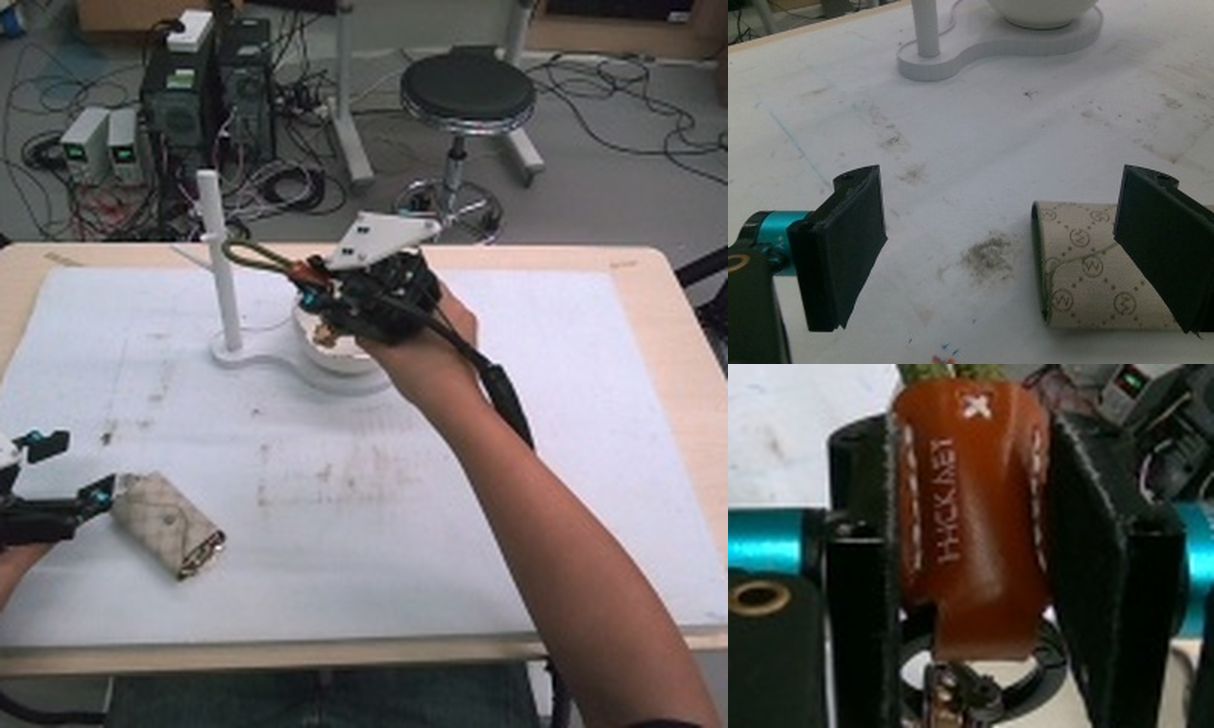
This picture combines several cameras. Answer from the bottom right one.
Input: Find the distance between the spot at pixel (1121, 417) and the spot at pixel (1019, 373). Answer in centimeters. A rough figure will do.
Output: It comes to 28 cm.
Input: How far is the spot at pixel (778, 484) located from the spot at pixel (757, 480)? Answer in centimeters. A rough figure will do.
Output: Approximately 1 cm.
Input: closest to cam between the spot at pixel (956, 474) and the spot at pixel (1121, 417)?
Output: It's the spot at pixel (956, 474).
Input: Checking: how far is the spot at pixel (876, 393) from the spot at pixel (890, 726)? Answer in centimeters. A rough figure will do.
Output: They're about 39 cm apart.
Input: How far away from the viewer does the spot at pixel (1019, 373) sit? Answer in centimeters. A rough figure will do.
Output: It's 185 cm away.
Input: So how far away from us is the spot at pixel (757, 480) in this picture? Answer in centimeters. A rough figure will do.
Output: About 38 cm from the camera.
